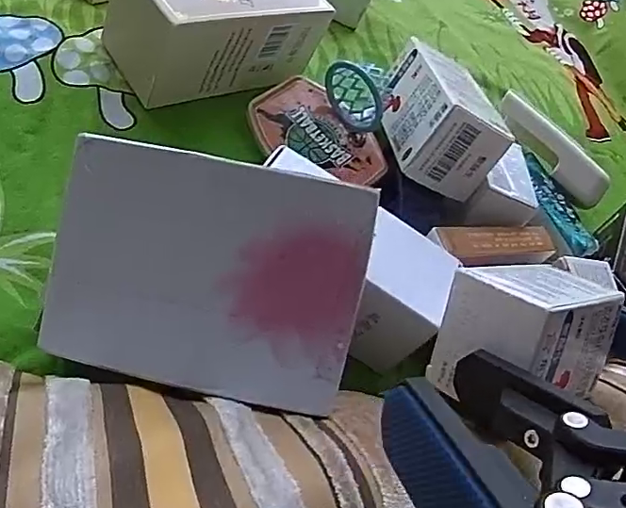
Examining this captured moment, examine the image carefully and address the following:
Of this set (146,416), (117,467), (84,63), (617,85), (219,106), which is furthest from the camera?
(617,85)

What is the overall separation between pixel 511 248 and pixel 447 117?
67 mm

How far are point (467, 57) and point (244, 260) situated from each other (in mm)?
313

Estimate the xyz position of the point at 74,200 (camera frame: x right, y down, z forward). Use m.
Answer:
(-0.066, -0.015, 0.152)

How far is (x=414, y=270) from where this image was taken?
0.683 ft

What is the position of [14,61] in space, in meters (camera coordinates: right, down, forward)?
(-0.130, -0.087, 0.224)

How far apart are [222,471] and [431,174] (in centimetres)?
16.8

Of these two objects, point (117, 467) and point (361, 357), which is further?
point (361, 357)

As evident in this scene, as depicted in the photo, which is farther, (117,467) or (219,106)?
(219,106)

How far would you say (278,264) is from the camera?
6.34 inches

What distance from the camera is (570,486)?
0.09 metres

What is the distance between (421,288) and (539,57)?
37.3 cm

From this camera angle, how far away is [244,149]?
0.862 feet

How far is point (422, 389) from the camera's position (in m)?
0.11

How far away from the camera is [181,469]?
0.12 meters

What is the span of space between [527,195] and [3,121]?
241 millimetres

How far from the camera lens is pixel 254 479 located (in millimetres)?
129

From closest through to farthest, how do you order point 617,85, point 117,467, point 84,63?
point 117,467 → point 84,63 → point 617,85

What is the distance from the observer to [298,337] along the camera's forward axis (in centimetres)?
16.2

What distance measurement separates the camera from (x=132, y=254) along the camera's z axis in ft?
0.51

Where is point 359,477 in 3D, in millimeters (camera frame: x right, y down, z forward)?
(14, 56, 139)

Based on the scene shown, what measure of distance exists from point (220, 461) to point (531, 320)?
0.308ft

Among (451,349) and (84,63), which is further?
(84,63)
